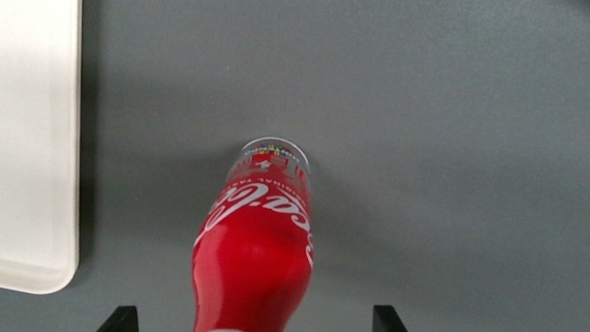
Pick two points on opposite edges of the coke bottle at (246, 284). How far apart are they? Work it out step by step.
Real size ≈ 4.2 cm
Edges: (192, 275), (303, 294)
Apparent size = sqrt((303 - 192)^2 + (294 - 275)^2) = 113 px
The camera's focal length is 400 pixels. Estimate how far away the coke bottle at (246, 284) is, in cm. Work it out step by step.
Depth = focal length * real size / apparent size = 400 * 4.2 / 113 = 14.9 cm
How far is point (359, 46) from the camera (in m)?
0.243
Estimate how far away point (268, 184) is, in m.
0.186
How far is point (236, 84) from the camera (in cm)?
25.4
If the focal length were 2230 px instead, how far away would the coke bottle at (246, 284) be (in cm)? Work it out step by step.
Depth = focal length * real size / apparent size = 2230 * 4.2 / 113 = 82.9 cm
